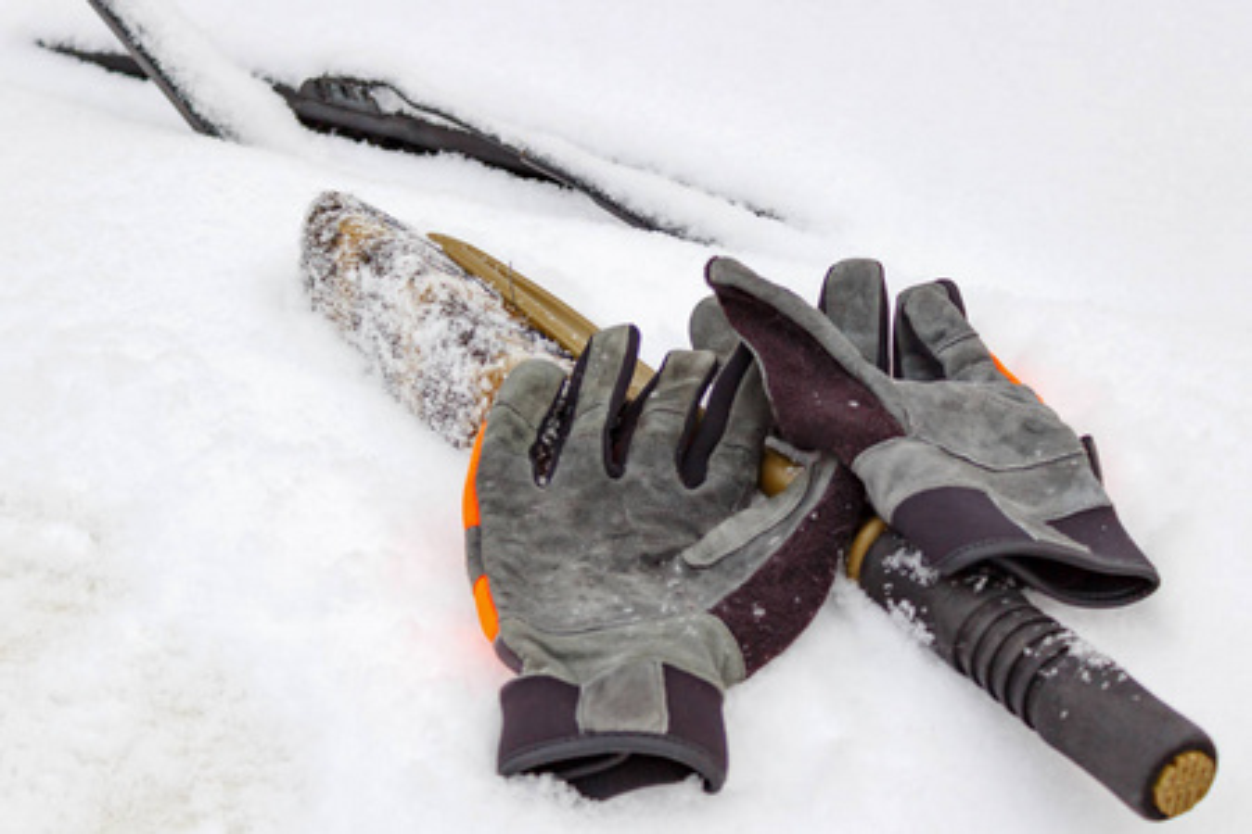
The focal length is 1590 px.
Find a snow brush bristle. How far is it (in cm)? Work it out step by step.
Position in the image: (413, 315)
Edge pixels: (310, 212), (493, 390)
Apparent size = √((493 − 310)² + (390 − 212)²) = 255 px
Actual size ≈ 14.3 cm
Distance from the camera = focal length × actual size / apparent size = 1590 × 14.3 / 255 = 89.2 cm
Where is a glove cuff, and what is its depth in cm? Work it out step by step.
Position in the image: (616, 729)
Edge pixels: (504, 729), (724, 729)
Apparent size = 724 − 504 = 220 px
Actual size ≈ 8.9 cm
Distance from the camera = focal length × actual size / apparent size = 1590 × 8.9 / 220 = 64.3 cm
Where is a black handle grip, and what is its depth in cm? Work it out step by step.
Position in the image: (1047, 679)
Edge pixels: (869, 549), (1203, 793)
Apparent size = √((1203 − 869)² + (793 − 549)²) = 414 px
Actual size ≈ 16.9 cm
Distance from the camera = focal length × actual size / apparent size = 1590 × 16.9 / 414 = 64.9 cm
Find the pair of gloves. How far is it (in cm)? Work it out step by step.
Position in the image: (727, 560)
Edge pixels: (482, 615), (1033, 398)
Apparent size = √((1033 − 482)² + (615 − 398)²) = 592 px
Actual size ≈ 27.6 cm
Distance from the camera = focal length × actual size / apparent size = 1590 × 27.6 / 592 = 74.1 cm
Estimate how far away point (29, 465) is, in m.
0.787
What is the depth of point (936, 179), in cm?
115.6
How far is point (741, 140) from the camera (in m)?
1.193
